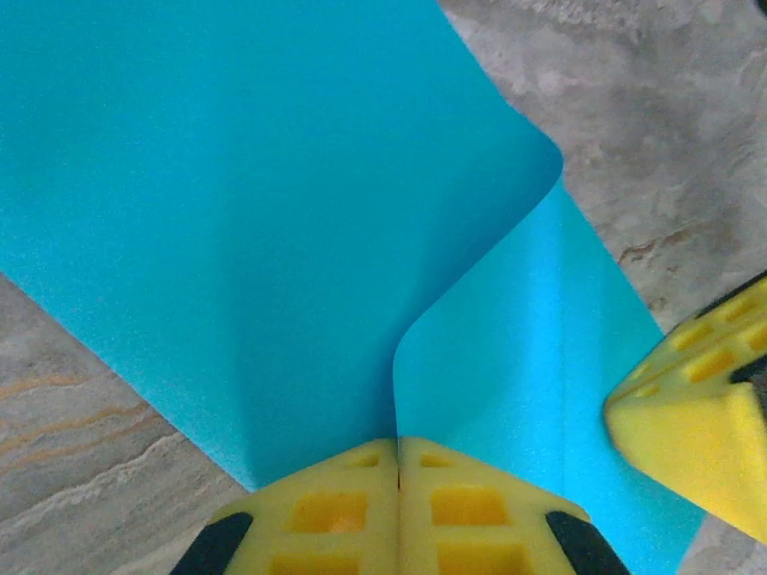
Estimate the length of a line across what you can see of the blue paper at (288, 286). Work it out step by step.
Actual size ≈ 13.1 cm
Opposite edges: (20, 286), (628, 286)
Size in pixels = 628 - 20 = 608 px
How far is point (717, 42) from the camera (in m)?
0.14
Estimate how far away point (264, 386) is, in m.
0.09
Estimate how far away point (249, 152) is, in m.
0.09
